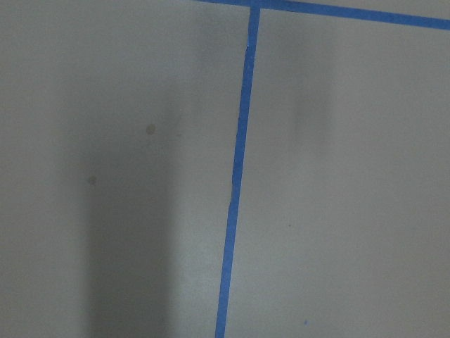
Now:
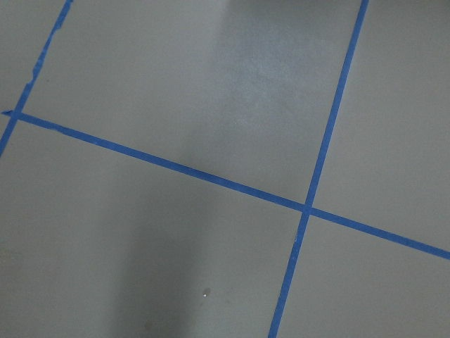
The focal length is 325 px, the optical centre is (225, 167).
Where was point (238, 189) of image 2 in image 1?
out of view
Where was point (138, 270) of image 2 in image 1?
[64, 120]
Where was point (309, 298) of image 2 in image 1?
[276, 112]
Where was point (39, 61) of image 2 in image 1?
out of view
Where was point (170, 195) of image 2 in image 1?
[77, 21]
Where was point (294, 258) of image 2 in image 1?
[249, 68]
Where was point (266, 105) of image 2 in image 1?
out of view
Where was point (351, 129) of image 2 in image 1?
out of view
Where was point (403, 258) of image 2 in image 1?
[387, 40]
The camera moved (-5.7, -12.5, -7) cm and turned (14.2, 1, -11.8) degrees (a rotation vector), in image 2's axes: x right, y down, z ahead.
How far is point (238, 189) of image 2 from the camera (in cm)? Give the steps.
Match in image 1: out of view, so can't triangulate
Depth by eye ≈ 42.2 cm
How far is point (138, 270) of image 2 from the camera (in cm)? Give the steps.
Match in image 1: (64, 120)
Lens distortion: small
With the camera's turn undone = (64, 120) rotated by (-14.2, -1, 11.8) degrees = (64, 168)
Shift in y = 168 - 270 = -102 px
Pixels from centre = 168 - 167 = 1 px
Depth = (focal length · move down - pixels from centre · move ahead) / shift = (325 · (-12.5) - 1 · (-7)) / (-102) = (-4062.5 - (-7)) / (-102) = -4055.5 / (-102) = 39.8 cm
